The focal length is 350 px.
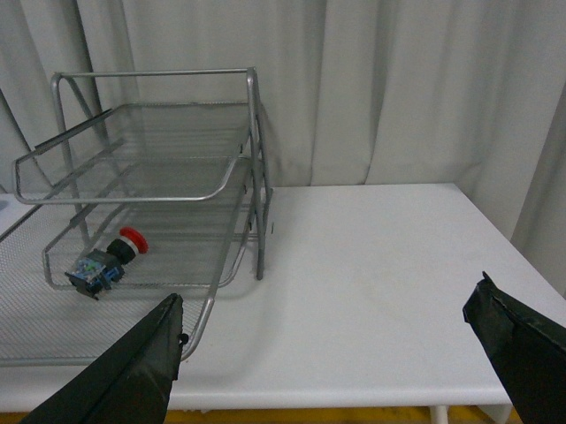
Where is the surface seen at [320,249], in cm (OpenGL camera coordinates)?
(5.8, -5.2, -55.3)

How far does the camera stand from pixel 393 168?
70.0cm

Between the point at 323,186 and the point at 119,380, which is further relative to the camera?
the point at 323,186

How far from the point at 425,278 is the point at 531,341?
44.5 centimetres

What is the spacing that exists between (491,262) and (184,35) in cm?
59.6

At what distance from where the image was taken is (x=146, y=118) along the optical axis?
2.114 ft

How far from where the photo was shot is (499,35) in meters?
0.572

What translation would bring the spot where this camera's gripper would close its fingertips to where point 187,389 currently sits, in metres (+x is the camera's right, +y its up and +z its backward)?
(-0.106, -0.155, -0.256)

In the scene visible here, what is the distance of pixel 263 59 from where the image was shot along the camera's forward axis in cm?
58.9

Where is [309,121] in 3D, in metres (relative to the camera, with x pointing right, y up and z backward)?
(0.049, 0.175, -0.649)

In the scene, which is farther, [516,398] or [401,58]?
[401,58]

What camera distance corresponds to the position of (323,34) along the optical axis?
56.9 cm

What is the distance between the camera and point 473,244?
1.832 ft

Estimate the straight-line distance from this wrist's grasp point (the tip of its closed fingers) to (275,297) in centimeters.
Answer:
37.7

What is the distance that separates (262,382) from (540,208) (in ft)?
2.083

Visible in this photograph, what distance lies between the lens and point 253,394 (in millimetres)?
352

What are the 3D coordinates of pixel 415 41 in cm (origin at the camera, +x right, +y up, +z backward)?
(21.5, 28.6, -57.0)

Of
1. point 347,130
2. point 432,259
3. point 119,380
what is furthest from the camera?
point 347,130

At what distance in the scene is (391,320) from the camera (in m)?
0.430

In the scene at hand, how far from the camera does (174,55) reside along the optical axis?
1.920ft

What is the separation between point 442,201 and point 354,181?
173 mm

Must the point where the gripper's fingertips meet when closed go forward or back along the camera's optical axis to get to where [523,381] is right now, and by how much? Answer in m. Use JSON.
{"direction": "back", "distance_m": 0.020}

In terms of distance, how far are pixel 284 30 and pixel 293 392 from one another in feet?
1.715

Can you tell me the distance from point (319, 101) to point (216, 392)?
48.7 centimetres

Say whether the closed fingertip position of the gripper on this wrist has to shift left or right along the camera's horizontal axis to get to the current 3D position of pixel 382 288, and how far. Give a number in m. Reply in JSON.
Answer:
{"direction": "right", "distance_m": 0.127}

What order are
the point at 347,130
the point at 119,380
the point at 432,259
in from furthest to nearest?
the point at 347,130 → the point at 432,259 → the point at 119,380
